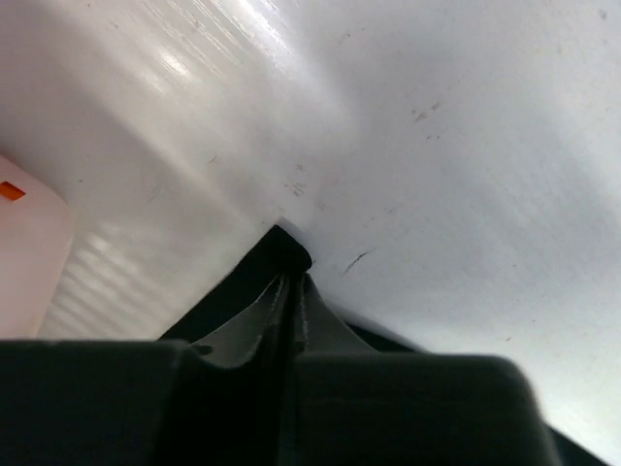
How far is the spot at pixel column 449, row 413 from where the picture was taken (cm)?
roughly 3.0 cm
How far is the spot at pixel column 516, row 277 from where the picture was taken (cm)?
roughly 14.4 cm
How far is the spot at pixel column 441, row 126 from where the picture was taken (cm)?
roughly 11.3 cm
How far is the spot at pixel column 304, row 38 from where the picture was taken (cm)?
roughly 10.2 cm
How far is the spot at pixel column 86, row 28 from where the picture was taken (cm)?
roughly 10.3 cm
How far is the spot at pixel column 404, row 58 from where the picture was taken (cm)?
roughly 10.3 cm
